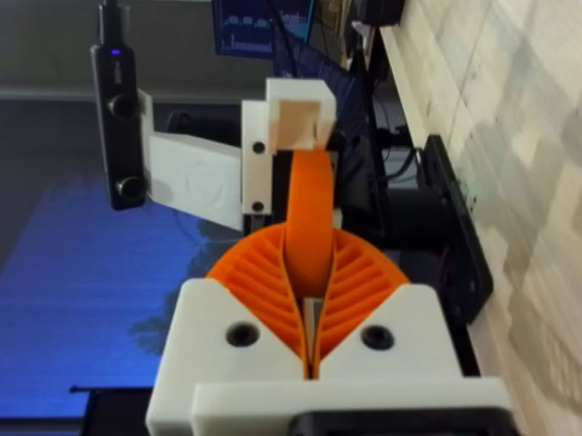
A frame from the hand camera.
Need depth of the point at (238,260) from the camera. Looks like 142 millimetres.
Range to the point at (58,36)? The camera is 3510 millimetres from the point at (58,36).
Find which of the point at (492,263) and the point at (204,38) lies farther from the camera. The farther one is the point at (204,38).
